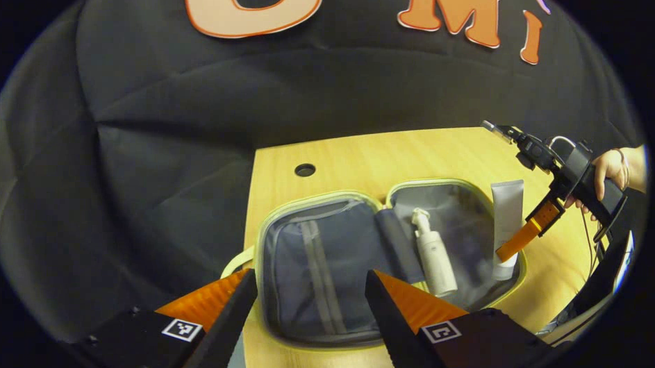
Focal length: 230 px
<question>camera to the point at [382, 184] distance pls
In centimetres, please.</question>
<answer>49.5 cm.</answer>
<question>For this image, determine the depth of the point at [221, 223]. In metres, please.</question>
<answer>0.722 m.</answer>
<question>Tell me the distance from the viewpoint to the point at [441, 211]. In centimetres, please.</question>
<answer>38.1 cm.</answer>
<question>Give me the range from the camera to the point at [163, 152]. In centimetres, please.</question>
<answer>49.9 cm.</answer>
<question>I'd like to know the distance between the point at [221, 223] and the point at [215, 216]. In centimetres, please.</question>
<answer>4.1 cm.</answer>
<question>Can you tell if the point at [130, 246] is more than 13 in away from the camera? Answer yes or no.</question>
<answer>Yes.</answer>
